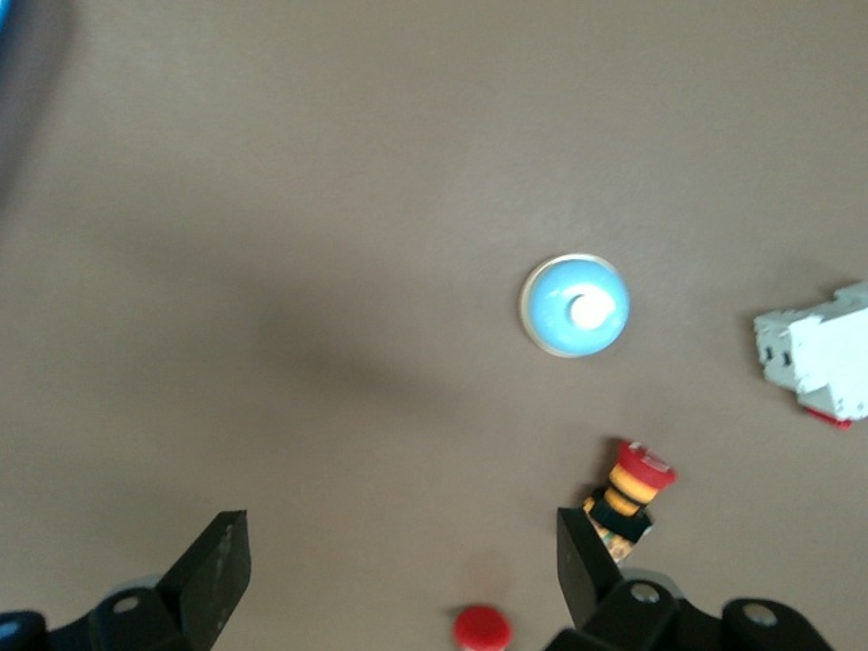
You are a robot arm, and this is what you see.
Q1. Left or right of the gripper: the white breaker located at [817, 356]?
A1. right

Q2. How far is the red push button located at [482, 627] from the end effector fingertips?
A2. 9.0 inches

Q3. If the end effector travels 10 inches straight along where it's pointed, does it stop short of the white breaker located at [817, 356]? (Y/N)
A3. N

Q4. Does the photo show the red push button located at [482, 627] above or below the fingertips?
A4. below

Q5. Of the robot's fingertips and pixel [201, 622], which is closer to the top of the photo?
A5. the robot's fingertips

